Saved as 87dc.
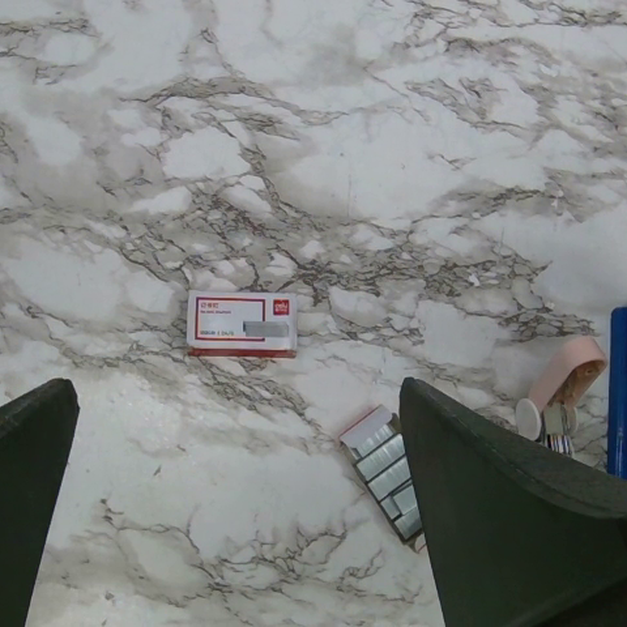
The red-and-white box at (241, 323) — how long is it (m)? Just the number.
0.066
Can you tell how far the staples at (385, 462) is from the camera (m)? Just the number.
0.347
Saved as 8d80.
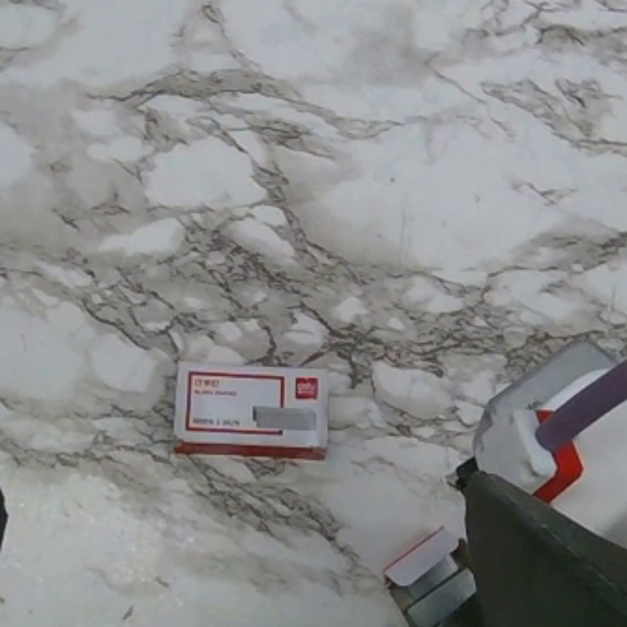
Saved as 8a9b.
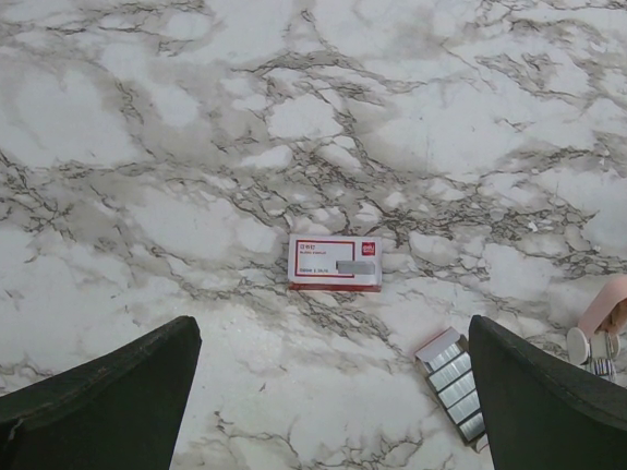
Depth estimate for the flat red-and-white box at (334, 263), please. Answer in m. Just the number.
0.340
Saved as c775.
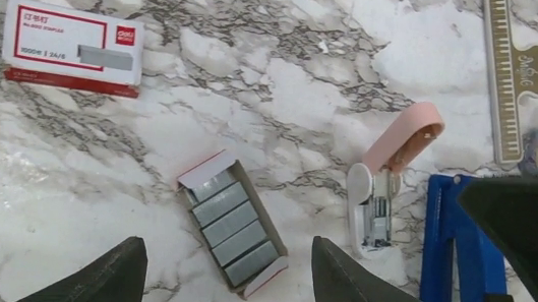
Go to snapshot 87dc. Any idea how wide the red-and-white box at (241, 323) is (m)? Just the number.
0.039
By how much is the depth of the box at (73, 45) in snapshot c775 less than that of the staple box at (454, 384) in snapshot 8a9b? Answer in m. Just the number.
0.114
